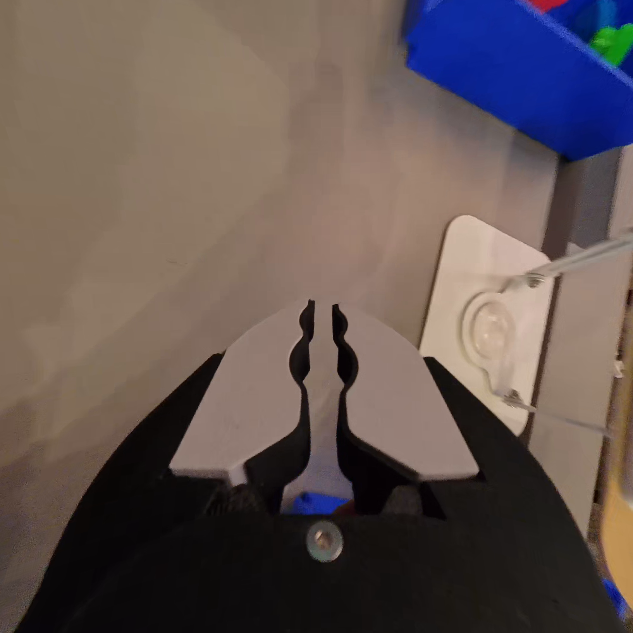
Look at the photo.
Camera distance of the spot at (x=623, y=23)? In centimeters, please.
38.4 centimeters
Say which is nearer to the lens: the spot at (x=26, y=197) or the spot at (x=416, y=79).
The spot at (x=26, y=197)
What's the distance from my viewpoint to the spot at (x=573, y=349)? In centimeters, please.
39.6 centimeters
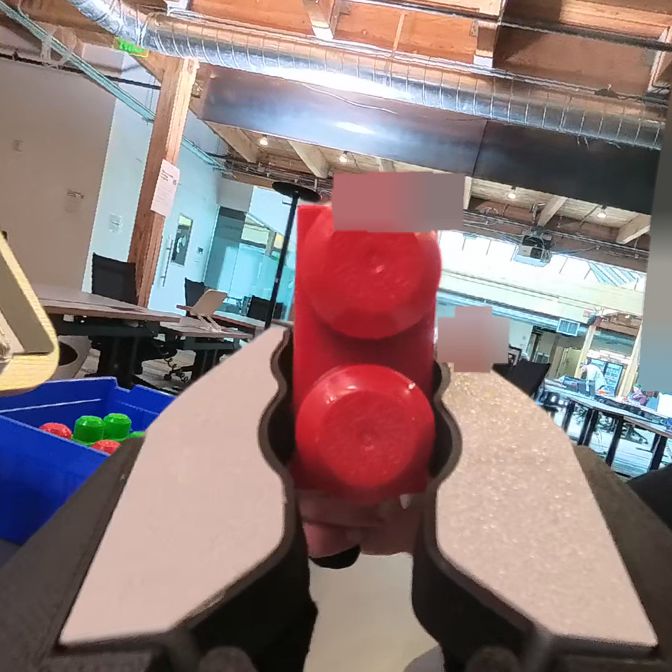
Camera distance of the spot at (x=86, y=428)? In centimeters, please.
50.2 centimeters
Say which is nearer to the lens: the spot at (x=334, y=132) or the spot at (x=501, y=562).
The spot at (x=501, y=562)
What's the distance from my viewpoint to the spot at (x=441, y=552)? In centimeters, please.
6.8 centimeters
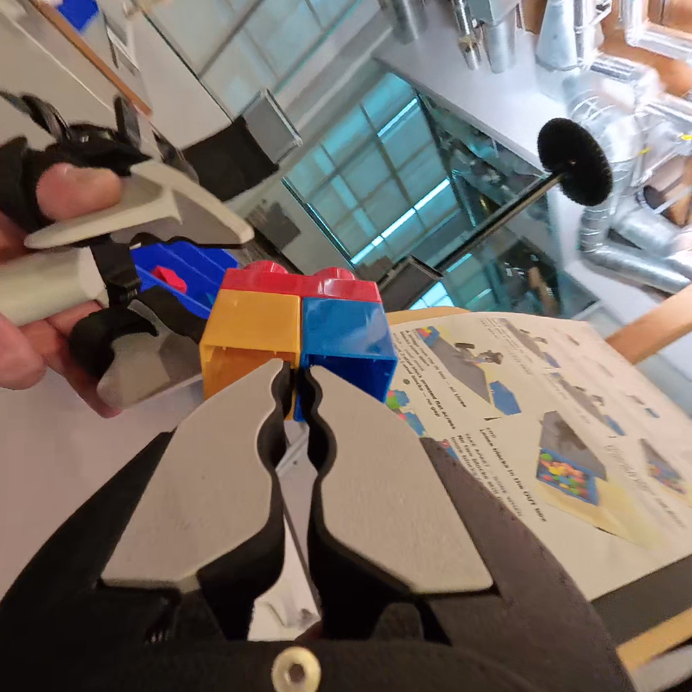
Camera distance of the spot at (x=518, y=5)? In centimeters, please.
379.4 centimeters
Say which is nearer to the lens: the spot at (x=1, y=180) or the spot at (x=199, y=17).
The spot at (x=1, y=180)
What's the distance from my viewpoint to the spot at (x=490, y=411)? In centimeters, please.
38.3 centimeters
